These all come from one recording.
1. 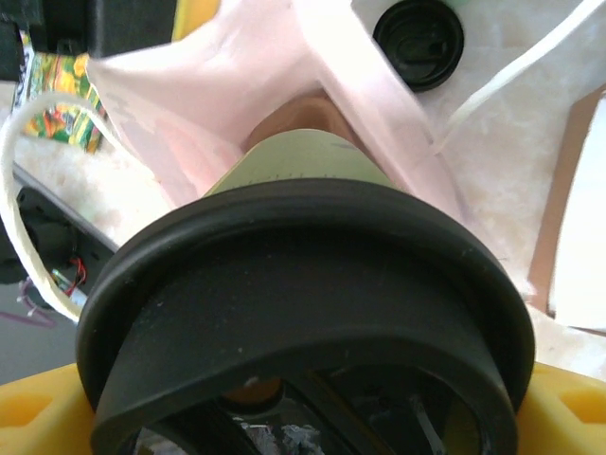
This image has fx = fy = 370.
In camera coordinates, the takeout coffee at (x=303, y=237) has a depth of 2.3 in.
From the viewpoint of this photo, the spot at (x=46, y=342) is 21.0 in away.
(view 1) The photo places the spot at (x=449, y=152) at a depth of 15.6 in.
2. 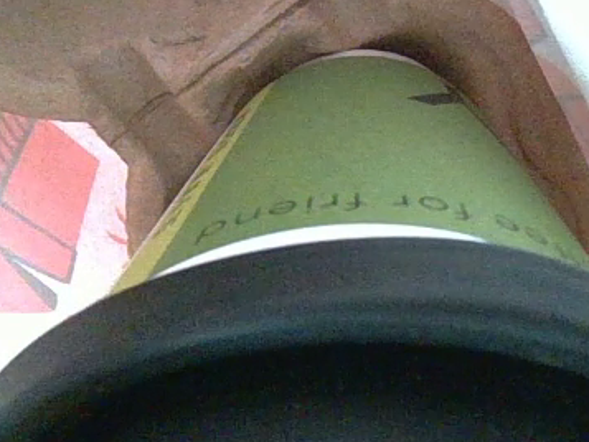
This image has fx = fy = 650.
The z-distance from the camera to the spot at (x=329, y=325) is 2.3 in.
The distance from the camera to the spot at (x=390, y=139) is 4.1 in.
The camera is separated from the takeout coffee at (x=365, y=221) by 3.0 in.
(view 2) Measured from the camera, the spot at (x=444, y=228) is 3.0 in away.
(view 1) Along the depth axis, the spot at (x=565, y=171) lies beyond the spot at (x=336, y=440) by 10.6 in.
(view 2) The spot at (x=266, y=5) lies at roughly 6.9 in from the camera.
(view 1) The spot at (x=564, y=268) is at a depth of 12.9 in.
